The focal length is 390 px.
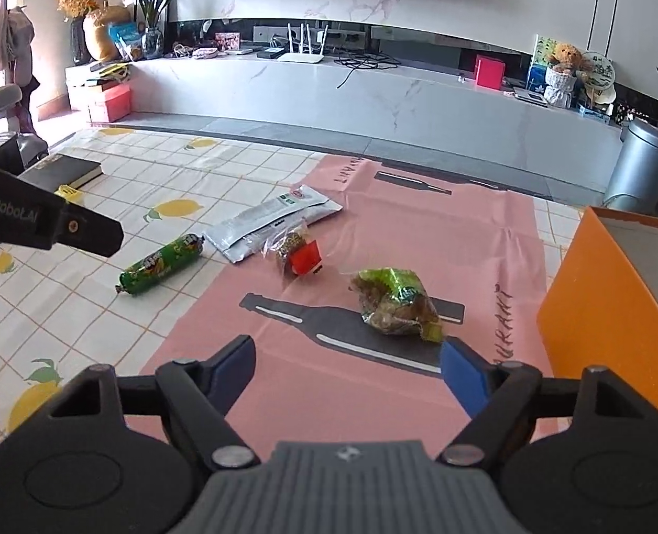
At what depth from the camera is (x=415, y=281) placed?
28.5cm

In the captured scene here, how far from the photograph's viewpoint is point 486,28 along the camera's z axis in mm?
1415

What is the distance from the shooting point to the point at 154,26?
1709 mm

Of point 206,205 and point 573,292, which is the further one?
point 206,205

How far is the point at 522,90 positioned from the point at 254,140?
121.4 cm

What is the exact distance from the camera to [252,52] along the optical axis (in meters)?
1.713

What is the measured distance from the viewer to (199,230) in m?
0.387

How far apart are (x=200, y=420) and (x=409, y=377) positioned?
0.216 meters

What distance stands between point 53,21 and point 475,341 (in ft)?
9.232

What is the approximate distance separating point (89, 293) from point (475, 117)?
1561 mm

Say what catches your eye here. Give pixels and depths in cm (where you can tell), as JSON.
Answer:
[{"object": "green-topped clear bag", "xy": [397, 302]}, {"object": "green sausage stick", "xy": [162, 265], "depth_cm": 31.8}, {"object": "small red-tagged packet", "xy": [299, 255], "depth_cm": 31.8}, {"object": "orange box", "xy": [633, 316], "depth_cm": 17.6}]

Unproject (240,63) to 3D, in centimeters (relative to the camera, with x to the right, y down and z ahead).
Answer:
(-41.9, -93.4, 160.7)

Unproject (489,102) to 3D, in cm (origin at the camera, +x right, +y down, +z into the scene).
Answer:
(65.1, -67.0, 141.2)

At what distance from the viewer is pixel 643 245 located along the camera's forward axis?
248mm

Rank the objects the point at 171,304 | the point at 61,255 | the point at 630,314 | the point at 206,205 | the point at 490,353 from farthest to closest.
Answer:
1. the point at 206,205
2. the point at 61,255
3. the point at 171,304
4. the point at 490,353
5. the point at 630,314

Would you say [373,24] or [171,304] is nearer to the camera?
[171,304]

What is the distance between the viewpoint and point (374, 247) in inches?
14.78

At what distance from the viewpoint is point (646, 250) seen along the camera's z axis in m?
0.251
